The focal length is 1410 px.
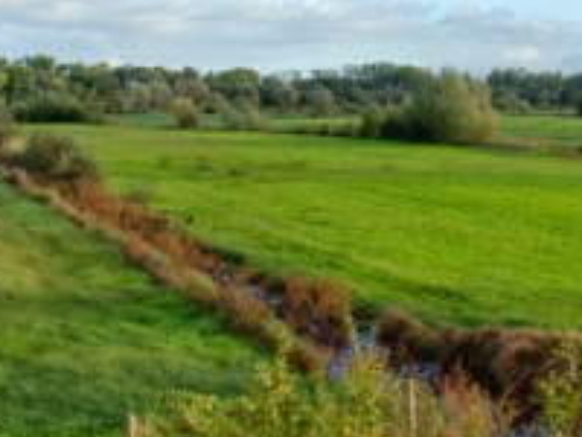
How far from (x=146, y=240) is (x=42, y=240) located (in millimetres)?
3764

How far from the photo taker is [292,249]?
150 ft

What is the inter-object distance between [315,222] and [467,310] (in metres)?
19.3

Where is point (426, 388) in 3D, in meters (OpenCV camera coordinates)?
(2.18, 2.88, 25.09)

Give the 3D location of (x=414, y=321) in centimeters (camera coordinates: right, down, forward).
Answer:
(263, 231, 3310)

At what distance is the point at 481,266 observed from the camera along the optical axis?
1675 inches

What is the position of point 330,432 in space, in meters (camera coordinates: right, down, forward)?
(0.32, 1.94, 13.20)

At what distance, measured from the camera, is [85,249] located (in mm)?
44550

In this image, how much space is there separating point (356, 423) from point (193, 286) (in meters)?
22.5

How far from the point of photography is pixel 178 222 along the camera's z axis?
5350 centimetres

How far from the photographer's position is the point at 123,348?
2851cm

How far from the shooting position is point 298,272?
4046cm

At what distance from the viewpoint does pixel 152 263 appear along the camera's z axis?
40264 mm

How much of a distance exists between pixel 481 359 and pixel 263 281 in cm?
1202

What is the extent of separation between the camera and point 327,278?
39.3 meters

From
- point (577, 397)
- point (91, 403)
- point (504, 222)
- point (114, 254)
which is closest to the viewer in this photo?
point (577, 397)

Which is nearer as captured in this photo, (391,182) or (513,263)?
(513,263)

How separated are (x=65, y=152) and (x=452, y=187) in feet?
69.7

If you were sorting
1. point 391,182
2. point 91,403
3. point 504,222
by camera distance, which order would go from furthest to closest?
point 391,182 → point 504,222 → point 91,403

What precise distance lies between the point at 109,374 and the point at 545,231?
2895 cm

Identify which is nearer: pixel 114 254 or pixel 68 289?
pixel 68 289

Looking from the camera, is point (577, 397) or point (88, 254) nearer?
point (577, 397)

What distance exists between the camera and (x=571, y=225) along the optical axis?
53.9 meters
